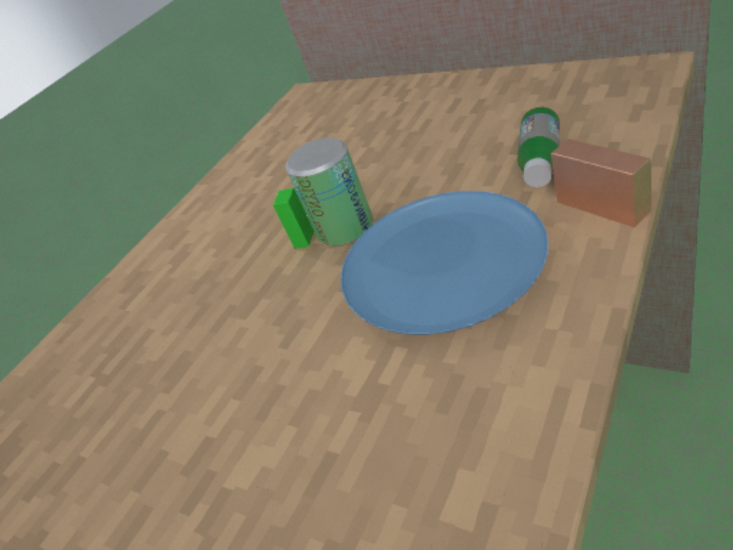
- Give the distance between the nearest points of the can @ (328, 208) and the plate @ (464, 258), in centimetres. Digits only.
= 1.3
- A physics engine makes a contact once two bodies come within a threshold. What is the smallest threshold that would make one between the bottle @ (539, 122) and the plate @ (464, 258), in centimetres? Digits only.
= 3.0
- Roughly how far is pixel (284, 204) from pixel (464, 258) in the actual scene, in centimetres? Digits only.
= 22.1
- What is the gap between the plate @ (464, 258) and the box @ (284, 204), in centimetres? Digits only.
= 7.6
